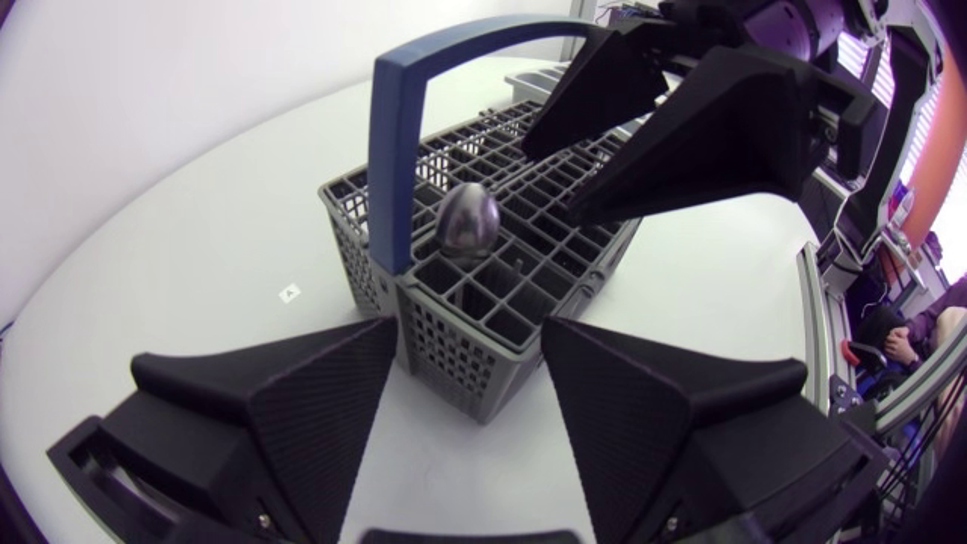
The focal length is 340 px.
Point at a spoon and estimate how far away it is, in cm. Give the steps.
Location: (469, 221)
Endpoints: (466, 183), (466, 259)
Apparent size = 259 - 183 = 76 px
Physical size ≈ 3.4 cm
Distance from the camera = focal length × physical size / apparent size = 340 × 3.4 / 76 = 15.2 cm
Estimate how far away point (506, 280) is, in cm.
15.3
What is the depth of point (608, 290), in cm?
30.1
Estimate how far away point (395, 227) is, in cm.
13.0
